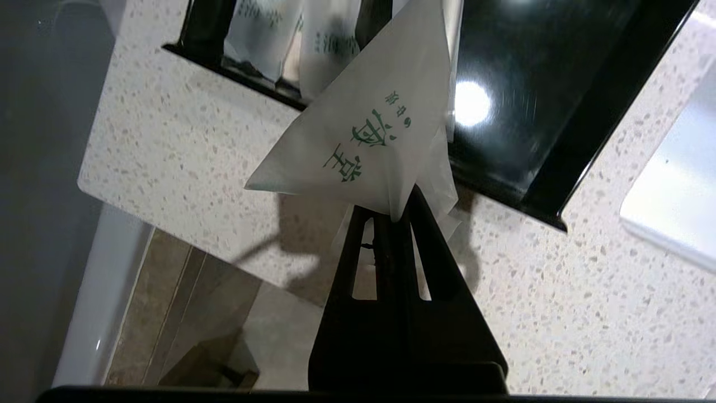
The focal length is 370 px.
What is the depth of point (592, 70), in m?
0.187
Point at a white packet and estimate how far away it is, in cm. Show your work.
Pixel: (264, 20)
Edge pixels: (231, 22), (290, 42)
Apparent span = √((290 − 231)² + (42 − 22)²) = 62 px
Physical span ≈ 3.2 cm
Depth = focal length × physical span ÷ apparent span = 370 × 3.2 ÷ 62 = 19.1 cm
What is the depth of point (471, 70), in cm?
20.1
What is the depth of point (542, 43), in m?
0.189
